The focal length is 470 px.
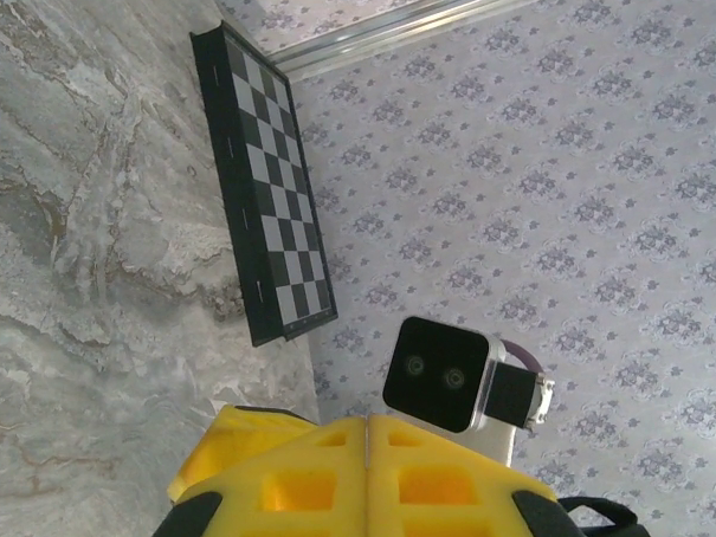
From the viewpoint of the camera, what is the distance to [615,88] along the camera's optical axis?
66.1 centimetres

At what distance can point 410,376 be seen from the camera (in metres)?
0.195

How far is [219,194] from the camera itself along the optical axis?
503mm

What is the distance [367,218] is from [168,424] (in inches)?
18.36

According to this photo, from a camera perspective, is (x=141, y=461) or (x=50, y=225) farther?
(x=141, y=461)

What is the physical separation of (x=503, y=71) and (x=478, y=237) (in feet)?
0.845

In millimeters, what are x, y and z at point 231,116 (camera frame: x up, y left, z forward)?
(165, 137, 501)

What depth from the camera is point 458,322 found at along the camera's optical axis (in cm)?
69.1

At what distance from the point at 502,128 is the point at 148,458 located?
0.627 metres

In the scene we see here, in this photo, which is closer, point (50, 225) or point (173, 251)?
point (50, 225)

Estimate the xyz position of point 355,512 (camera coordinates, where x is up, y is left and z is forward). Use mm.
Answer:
(-32, 0, 60)

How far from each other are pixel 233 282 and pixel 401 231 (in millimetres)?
317

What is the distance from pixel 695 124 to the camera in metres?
0.630

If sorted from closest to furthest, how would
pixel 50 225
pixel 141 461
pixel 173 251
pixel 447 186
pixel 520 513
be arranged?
1. pixel 520 513
2. pixel 50 225
3. pixel 141 461
4. pixel 173 251
5. pixel 447 186

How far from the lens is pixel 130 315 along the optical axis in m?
0.343

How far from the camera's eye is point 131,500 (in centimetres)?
30.8

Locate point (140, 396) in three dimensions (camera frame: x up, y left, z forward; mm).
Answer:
(-93, 159, 335)

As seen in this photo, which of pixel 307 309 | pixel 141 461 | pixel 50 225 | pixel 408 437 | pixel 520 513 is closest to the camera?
pixel 520 513

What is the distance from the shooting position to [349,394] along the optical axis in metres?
0.722

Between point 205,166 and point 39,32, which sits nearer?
point 39,32

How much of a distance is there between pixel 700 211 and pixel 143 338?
0.691 m

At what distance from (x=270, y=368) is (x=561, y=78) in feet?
1.913

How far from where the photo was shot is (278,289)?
0.502m
